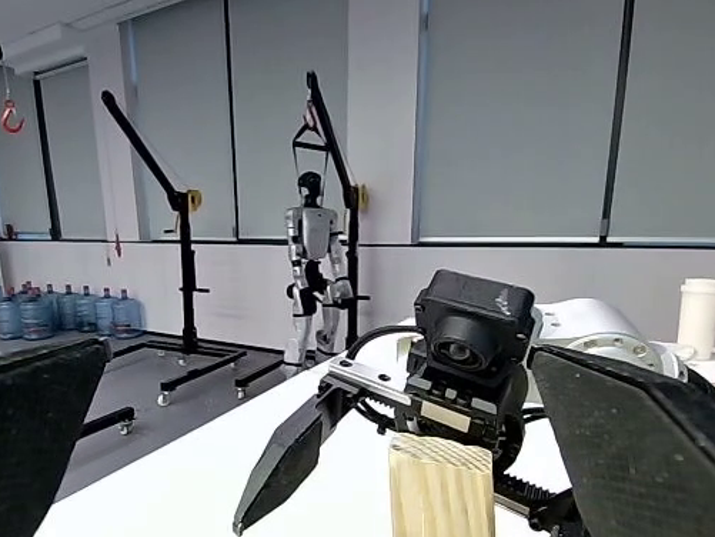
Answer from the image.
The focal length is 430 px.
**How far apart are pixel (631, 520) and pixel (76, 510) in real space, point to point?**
My estimate is 51.7 cm.

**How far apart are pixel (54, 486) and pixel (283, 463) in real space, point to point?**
My estimate is 10.6 cm.

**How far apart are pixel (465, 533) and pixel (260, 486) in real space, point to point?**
My estimate is 7.6 cm.

